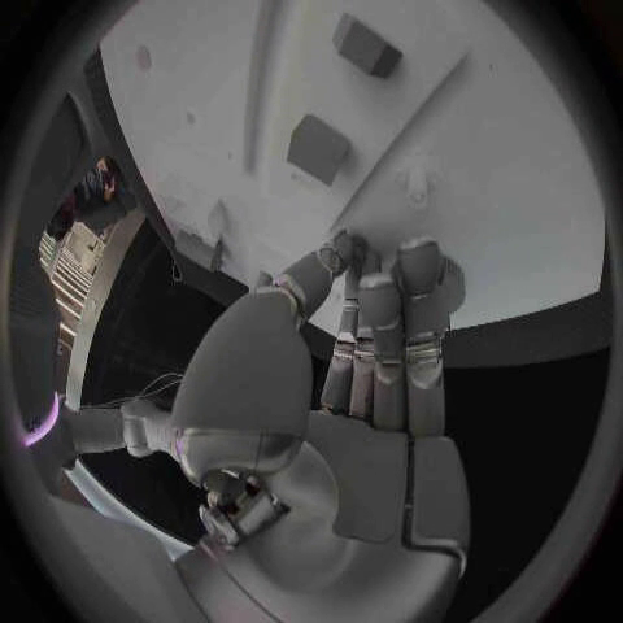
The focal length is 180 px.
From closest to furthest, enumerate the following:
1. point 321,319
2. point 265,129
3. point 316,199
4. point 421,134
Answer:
point 421,134
point 265,129
point 316,199
point 321,319

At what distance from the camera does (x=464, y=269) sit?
97 millimetres

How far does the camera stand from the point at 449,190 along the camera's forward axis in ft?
0.212

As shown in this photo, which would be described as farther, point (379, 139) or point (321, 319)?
point (321, 319)

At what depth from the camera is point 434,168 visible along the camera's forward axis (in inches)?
2.40

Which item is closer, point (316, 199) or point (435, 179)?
point (435, 179)

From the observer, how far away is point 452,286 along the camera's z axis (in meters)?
0.100

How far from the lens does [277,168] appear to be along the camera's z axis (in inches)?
3.59

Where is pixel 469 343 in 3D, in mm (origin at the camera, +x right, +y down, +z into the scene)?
(215, 35, 186)

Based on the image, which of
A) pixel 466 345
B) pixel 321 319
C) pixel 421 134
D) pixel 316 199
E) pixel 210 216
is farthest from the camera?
pixel 321 319

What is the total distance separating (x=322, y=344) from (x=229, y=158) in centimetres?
47.3

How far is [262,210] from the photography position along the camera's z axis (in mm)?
130

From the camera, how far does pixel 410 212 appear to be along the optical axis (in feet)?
0.285

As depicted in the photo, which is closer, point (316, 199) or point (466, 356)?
point (316, 199)

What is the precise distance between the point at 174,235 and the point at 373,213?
0.316 meters

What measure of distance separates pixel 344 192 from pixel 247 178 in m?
0.072

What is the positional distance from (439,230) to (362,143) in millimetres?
63

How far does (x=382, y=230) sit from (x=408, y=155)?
0.048 m

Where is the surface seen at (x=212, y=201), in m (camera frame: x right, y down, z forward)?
(-0.095, -0.082, 0.135)

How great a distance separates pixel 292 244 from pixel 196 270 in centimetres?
34.8

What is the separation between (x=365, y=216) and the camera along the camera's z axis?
105mm

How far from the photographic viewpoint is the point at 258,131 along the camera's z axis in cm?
7.8

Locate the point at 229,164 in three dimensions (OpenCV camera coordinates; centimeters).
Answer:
(-5.6, -7.8, 9.2)
